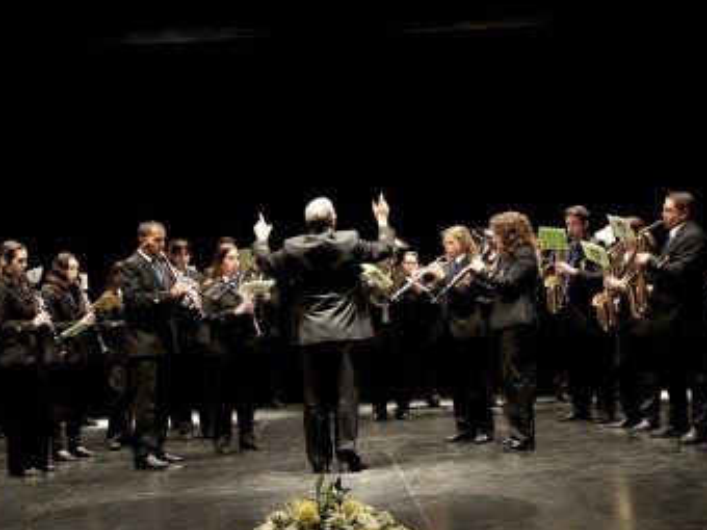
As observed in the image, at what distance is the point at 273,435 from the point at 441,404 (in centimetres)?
281

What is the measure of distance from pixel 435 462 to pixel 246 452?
165cm

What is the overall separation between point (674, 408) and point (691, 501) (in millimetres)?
2150

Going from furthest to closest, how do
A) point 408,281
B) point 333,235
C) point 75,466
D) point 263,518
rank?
point 408,281
point 75,466
point 333,235
point 263,518

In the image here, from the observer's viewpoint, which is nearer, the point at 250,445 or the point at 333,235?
the point at 333,235

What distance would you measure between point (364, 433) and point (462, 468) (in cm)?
221

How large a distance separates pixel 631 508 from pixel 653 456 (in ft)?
5.24

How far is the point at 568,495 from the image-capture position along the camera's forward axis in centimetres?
510

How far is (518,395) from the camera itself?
268 inches

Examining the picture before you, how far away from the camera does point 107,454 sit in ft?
25.7

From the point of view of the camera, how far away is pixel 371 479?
590 centimetres

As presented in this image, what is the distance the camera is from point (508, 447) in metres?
6.83

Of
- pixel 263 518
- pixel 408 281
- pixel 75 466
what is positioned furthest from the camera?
pixel 408 281

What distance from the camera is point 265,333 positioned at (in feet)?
32.2

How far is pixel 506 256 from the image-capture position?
688 cm

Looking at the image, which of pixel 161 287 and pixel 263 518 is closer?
pixel 263 518

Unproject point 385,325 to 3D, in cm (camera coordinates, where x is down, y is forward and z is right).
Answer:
(61, 975, 32)

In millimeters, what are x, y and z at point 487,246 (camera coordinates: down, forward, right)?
(-150, 7909, 1092)

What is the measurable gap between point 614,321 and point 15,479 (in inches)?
190

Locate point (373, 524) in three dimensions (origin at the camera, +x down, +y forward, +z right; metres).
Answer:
(0.86, 3.20, 0.07)

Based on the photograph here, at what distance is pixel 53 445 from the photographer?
24.6 feet

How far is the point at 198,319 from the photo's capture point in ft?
25.3
